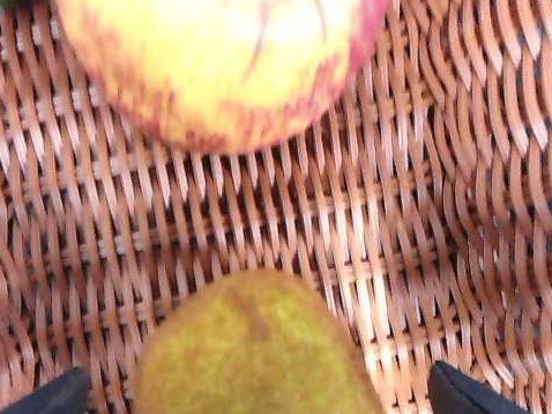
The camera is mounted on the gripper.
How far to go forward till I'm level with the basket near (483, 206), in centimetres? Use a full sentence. The along-axis distance from the fingertips to the basket near (483, 206) works out to 3.7 centimetres.
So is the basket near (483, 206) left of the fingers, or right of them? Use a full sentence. To reach the basket near (483, 206), the hand has to go right.
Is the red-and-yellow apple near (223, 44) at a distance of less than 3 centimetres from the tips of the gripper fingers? no
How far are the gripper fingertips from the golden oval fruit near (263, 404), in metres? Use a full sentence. The straight-line distance between the gripper tips and the golden oval fruit near (263, 404) is 0.014 metres.
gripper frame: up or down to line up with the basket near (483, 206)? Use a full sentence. To aim directly at the basket near (483, 206), the end effector must shift, in its own frame, up.
